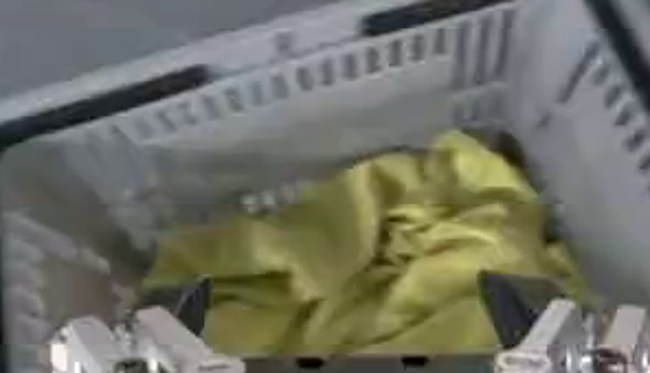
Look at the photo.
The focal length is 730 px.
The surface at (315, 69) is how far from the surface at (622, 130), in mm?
204 millimetres
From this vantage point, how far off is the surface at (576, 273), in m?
0.57 metres
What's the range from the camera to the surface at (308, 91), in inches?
20 inches
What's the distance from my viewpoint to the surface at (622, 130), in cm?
46 centimetres
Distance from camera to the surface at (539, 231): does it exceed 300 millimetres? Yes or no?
Yes
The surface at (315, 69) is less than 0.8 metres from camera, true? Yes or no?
Yes
